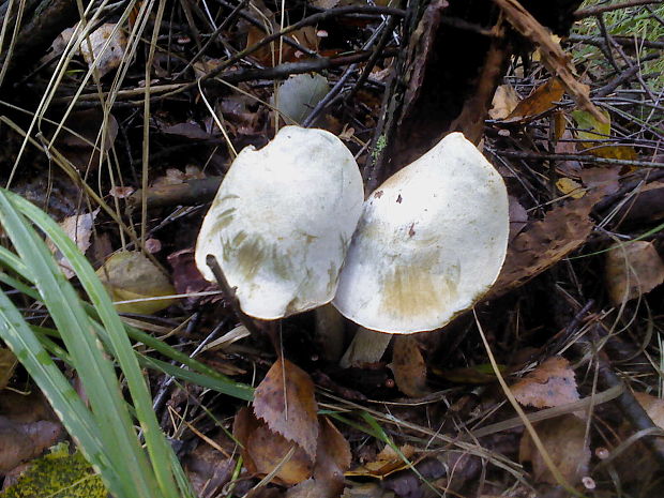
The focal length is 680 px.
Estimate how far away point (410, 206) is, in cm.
30.2
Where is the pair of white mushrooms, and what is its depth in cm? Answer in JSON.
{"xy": [355, 238], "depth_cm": 32.0}
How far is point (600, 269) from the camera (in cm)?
41.5
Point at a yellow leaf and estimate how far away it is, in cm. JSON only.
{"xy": [135, 283], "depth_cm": 38.2}
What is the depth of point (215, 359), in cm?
37.4
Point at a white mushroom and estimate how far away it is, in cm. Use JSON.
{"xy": [427, 242], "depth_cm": 29.8}
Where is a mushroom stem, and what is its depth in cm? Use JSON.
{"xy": [330, 332], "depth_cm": 36.8}
